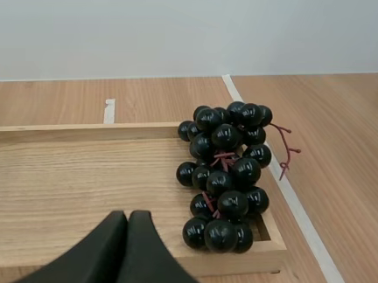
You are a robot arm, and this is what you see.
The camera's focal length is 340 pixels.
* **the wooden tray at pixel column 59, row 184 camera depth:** 29.4 cm.
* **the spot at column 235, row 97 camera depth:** 45.1 cm.
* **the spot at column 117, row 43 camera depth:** 44.6 cm.
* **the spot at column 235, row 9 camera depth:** 44.3 cm.
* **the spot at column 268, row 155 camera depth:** 27.4 cm.
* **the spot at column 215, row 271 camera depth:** 23.8 cm.
